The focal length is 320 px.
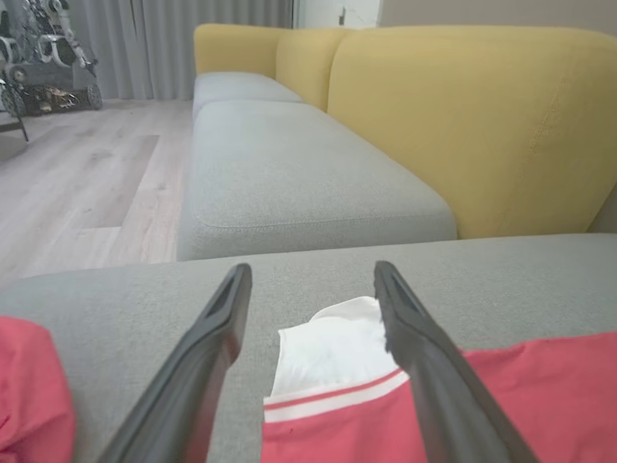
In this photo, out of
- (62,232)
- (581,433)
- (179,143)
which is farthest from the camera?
(179,143)

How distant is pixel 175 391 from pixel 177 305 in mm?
276

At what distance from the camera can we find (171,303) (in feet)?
1.036

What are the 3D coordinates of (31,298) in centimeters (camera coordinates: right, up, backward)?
(-28.8, -6.9, -31.5)

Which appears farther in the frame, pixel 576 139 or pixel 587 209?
pixel 587 209

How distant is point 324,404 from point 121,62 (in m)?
3.806

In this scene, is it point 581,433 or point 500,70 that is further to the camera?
point 500,70

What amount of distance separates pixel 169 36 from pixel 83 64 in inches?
33.84

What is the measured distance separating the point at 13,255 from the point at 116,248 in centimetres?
29.7

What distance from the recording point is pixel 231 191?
1.985 ft

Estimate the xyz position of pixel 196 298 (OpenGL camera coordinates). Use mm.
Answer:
(-116, -70, -323)

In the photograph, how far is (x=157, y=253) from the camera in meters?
1.015

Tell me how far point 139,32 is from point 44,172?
7.221ft

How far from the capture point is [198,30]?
2477 millimetres

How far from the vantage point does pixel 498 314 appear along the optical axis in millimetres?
316

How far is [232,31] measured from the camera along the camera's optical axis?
2467 mm

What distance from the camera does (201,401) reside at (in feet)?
0.209

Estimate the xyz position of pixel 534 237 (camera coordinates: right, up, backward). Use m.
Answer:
(0.375, -0.010, -0.510)

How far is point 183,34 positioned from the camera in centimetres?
309.1

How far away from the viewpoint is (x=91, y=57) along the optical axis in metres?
2.685

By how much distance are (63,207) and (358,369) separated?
141.6 cm

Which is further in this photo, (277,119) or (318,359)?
(277,119)

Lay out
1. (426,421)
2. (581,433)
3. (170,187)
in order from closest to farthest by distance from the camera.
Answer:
(426,421) < (581,433) < (170,187)
